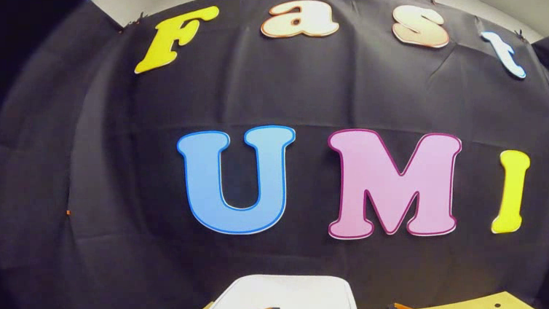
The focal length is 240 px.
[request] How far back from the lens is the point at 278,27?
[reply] 641 mm
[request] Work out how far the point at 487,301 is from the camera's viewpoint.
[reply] 386 mm
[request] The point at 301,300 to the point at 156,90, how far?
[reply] 766 mm
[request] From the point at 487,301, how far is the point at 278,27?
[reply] 1281 mm
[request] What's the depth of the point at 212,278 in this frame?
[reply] 638 mm
